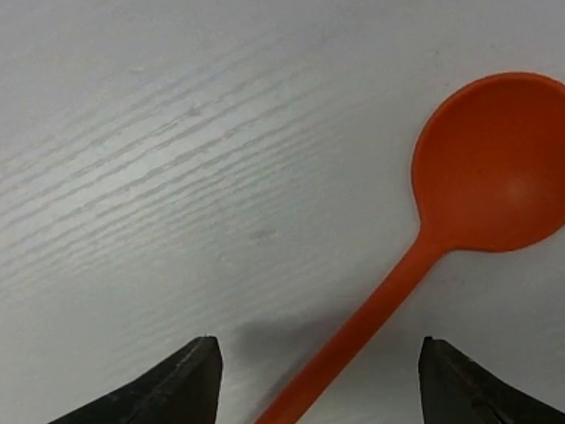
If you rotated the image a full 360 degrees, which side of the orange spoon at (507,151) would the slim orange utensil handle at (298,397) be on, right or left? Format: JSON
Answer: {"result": "left"}
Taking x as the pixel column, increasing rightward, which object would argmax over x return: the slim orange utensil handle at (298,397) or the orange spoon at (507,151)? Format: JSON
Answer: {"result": "the orange spoon"}
